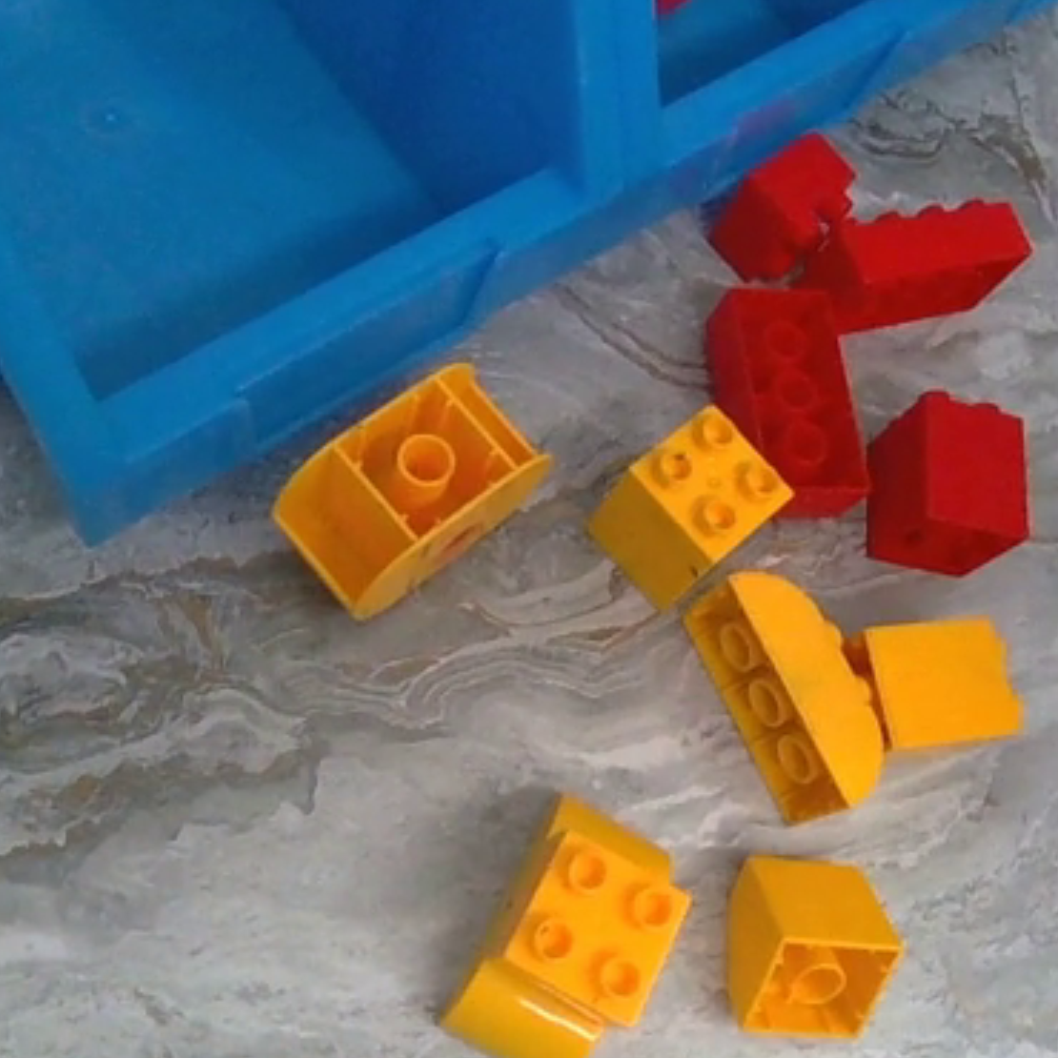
On which side should I place a label so it sits over the blue bin @ (195, 195), left or right? -> left
If the robot was trying to centre the yellow brick @ (701, 493), did its aim overshoot to the left? -> yes
Where should a robot be, left or right of the yellow brick @ (701, 493), to pull it away from the side edge of the picture it's nearest? -> left
